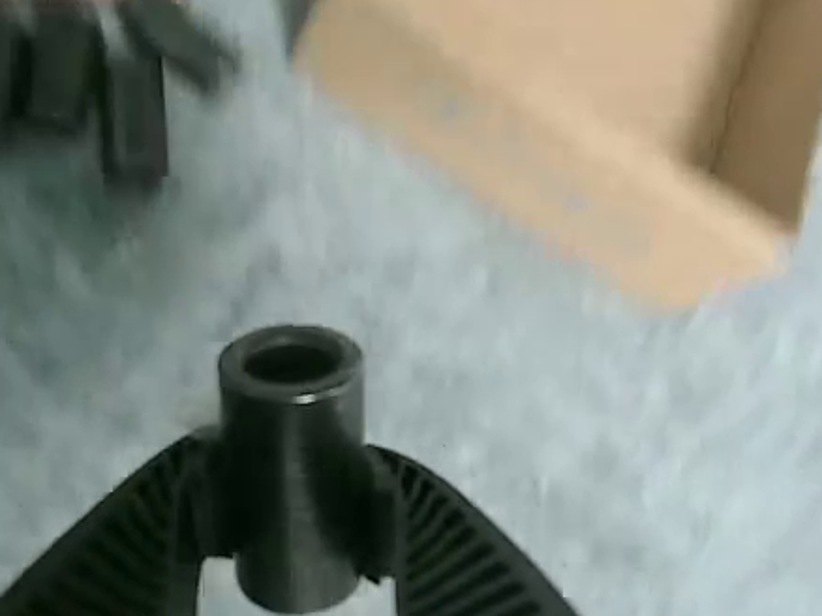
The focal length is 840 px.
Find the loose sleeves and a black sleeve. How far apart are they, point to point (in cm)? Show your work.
Loose sleeves: pixel (60, 74), depth ≈ 22.7 cm
Black sleeve: pixel (289, 412), depth ≈ 10.8 cm
Gap across the image ≈ 10.1 cm
Depth gap = 22.7 − 10.8 = 11.9 cm
Total distance = √(gap across the image² + depth gap²) = √(10.1² + 11.9²) = 15.6 cm
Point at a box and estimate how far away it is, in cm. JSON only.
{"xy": [547, 166], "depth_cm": 25.4}
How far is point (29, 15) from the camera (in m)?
0.235
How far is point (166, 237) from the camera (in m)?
0.237
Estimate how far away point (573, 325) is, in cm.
27.6
